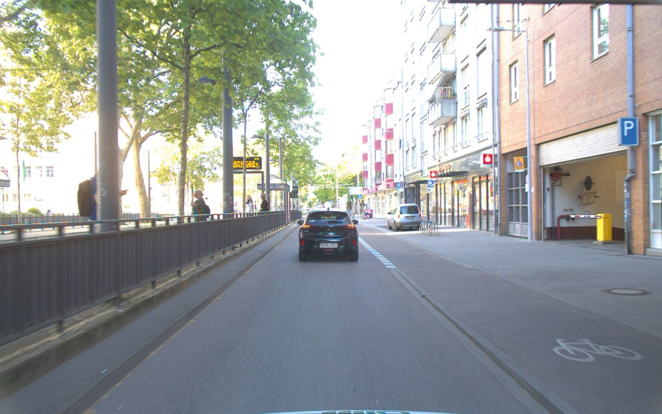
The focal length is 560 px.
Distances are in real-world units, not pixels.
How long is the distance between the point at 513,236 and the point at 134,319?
2335 cm

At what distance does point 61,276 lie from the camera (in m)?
4.98

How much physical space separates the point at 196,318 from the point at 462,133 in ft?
97.4

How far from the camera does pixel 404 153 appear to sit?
56086 mm

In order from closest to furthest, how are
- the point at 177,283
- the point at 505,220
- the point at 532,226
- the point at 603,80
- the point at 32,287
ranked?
the point at 32,287 → the point at 177,283 → the point at 603,80 → the point at 532,226 → the point at 505,220

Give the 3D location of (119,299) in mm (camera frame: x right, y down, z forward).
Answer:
(-2470, 1042, 6335)

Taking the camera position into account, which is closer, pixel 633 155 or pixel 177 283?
pixel 177 283

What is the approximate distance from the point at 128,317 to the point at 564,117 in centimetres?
1885

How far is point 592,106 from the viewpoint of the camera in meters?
18.9

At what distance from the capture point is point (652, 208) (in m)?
16.0

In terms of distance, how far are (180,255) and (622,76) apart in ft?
47.5

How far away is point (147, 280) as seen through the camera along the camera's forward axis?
7505 millimetres

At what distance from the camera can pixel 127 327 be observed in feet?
20.6

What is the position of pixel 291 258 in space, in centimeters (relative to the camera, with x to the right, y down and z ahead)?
(-141, 164, 1759)

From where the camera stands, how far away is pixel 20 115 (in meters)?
29.0

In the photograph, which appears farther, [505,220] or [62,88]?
[62,88]

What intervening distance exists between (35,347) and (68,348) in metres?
0.25

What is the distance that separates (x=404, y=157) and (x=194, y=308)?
163 feet

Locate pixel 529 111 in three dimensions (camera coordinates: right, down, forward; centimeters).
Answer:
(821, -374, 2375)

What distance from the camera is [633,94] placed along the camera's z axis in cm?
1638

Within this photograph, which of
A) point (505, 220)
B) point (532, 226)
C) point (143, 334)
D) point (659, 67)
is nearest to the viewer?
point (143, 334)

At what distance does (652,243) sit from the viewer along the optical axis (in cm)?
1601

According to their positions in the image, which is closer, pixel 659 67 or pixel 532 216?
pixel 659 67
